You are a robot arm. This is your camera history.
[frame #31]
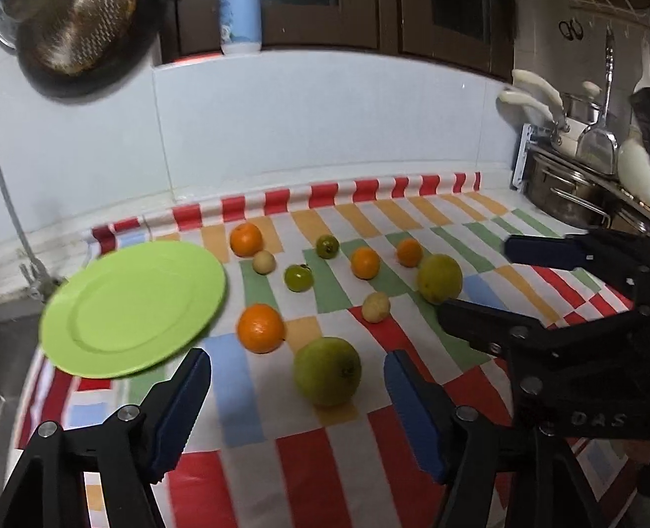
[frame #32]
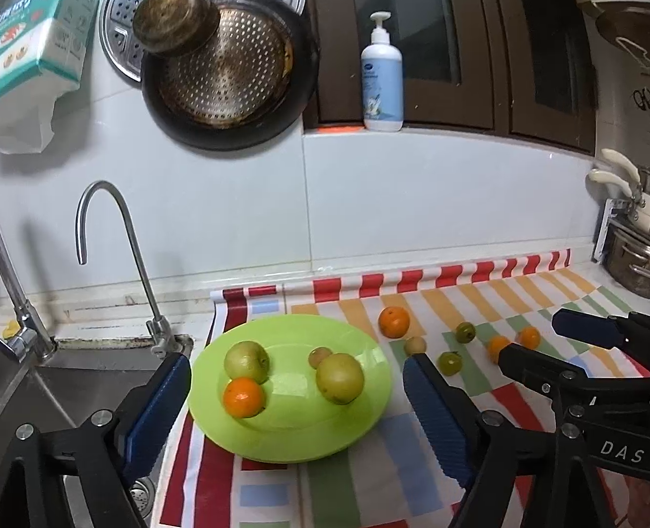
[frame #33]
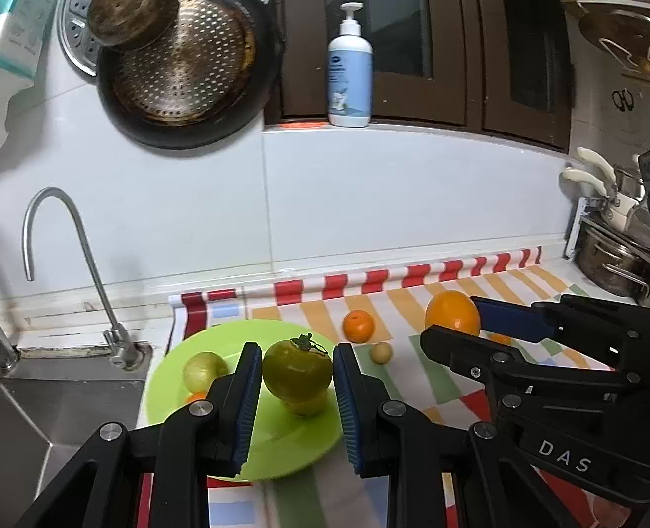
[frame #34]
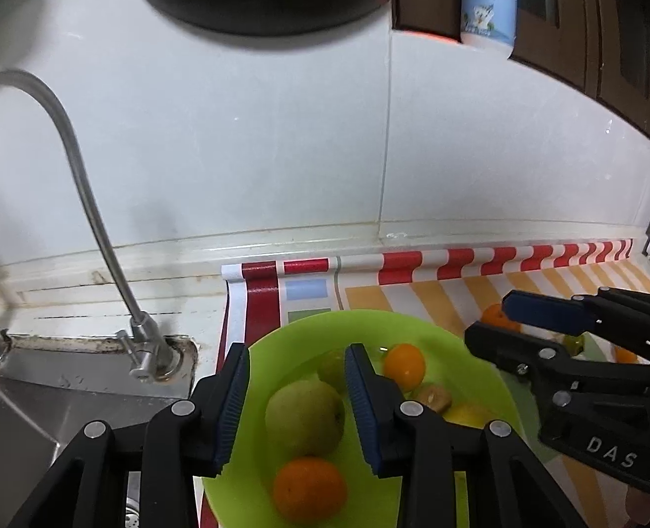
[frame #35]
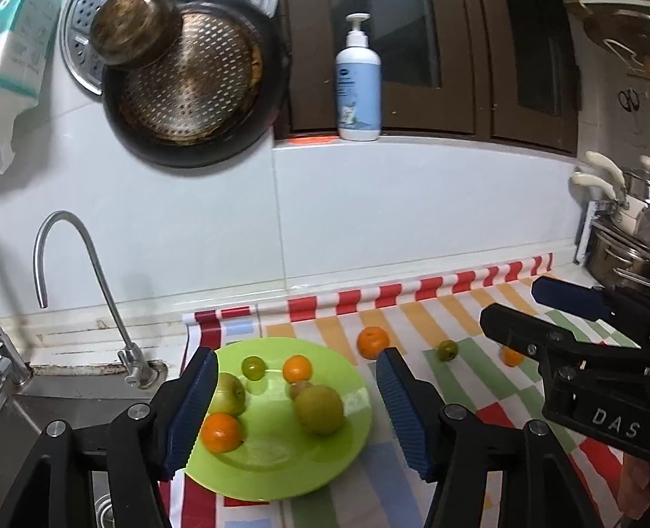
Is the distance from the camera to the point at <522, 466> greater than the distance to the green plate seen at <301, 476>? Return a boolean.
false

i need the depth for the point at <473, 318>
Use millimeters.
435 mm

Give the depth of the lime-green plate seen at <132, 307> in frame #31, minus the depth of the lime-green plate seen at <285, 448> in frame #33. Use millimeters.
43 mm

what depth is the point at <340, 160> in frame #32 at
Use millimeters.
404 mm

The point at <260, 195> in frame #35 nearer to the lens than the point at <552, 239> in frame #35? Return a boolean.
true

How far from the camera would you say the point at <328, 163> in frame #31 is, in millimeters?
471 mm

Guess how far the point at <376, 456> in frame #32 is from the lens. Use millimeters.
231 mm

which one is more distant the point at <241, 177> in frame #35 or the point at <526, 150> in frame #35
the point at <526, 150> in frame #35

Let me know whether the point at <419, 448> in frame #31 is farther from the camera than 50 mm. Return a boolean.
true

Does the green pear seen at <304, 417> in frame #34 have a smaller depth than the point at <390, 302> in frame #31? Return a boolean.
true

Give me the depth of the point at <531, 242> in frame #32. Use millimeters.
516 mm

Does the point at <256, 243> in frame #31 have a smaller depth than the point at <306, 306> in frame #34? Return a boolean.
false

